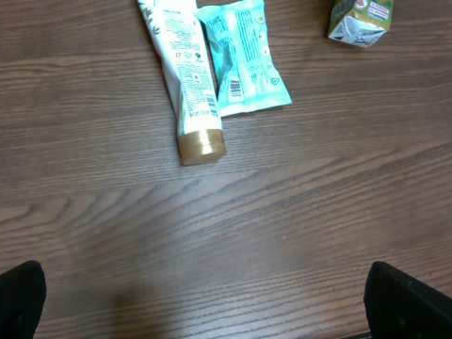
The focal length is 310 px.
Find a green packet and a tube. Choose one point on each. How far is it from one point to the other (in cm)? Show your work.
Green packet: at (361, 17), depth ≈ 33.2 cm
Tube: at (172, 23), depth ≈ 32.9 cm
Gap across the image ≈ 20.6 cm
Depth gap = 33.2 - 32.9 = 0.3 cm
Distance = sqrt(gap across the image^2 + depth gap^2) = sqrt(20.6^2 + 0.3^2) = 20.6 cm
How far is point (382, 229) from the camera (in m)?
0.365
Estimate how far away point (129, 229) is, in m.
0.334
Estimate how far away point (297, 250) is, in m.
0.351
